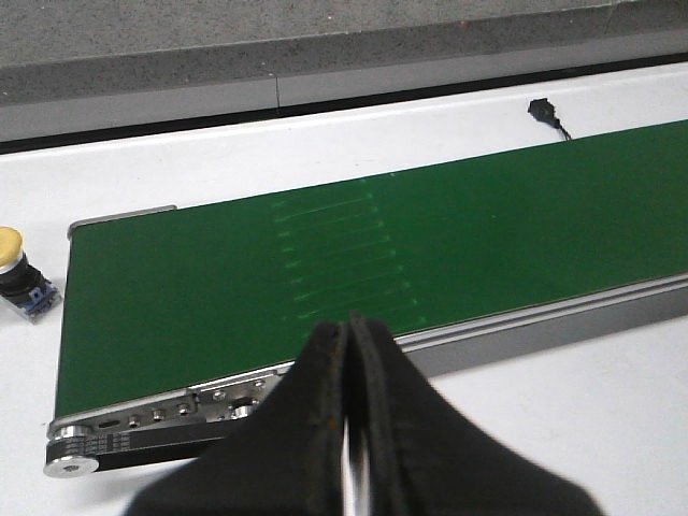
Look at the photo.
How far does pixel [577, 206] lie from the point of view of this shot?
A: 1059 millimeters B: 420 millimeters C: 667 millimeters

B

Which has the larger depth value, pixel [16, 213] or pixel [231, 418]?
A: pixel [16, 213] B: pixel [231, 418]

A

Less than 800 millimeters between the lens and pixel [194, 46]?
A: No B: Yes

B

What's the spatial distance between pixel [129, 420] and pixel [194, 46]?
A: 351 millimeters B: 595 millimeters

A

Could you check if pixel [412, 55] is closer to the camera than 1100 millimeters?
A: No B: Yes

B

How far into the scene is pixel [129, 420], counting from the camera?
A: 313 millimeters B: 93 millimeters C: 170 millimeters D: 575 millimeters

A

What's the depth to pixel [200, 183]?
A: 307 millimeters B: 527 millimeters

B

